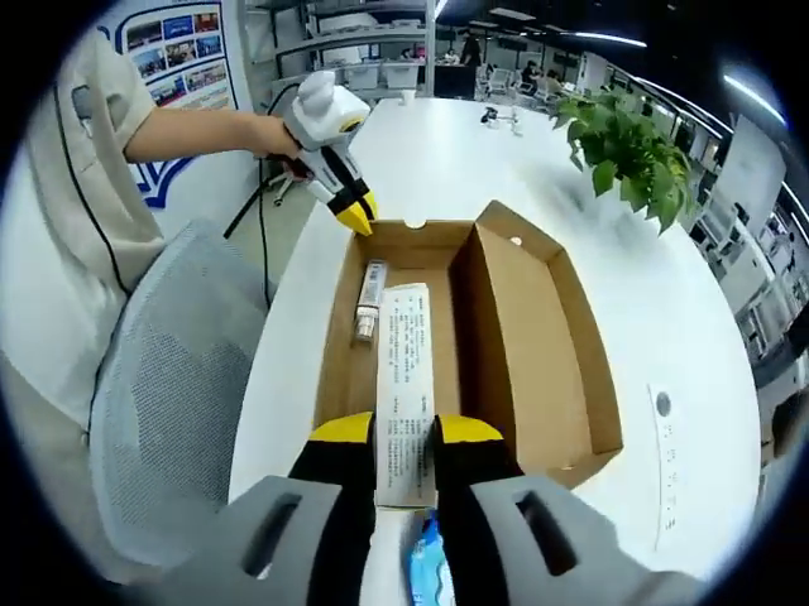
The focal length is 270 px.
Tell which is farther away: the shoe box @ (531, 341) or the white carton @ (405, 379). shoe box
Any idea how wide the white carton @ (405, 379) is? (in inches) 1.1
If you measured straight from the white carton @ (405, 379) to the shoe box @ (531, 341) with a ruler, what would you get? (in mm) 177
